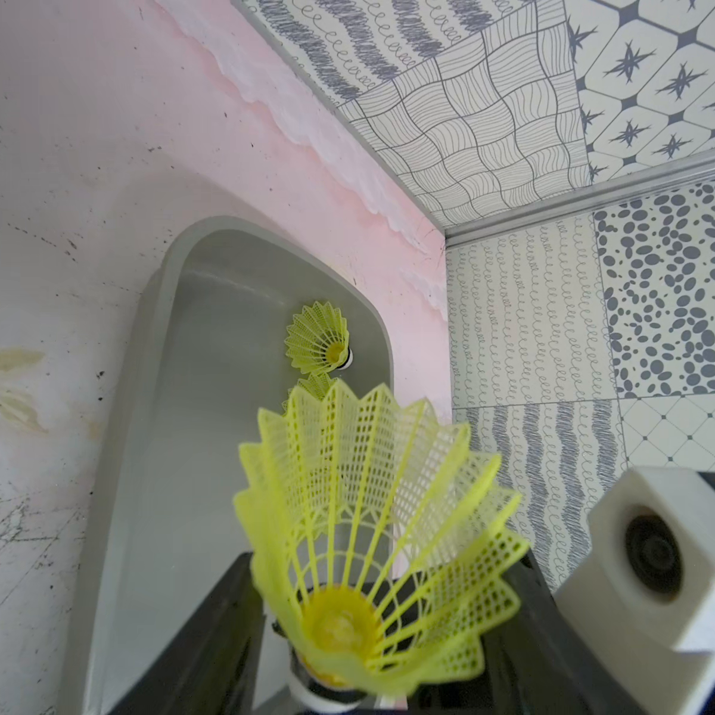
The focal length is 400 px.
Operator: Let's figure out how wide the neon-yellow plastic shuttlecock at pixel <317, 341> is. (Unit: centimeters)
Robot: 6
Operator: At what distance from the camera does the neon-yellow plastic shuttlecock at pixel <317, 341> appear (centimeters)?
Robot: 38
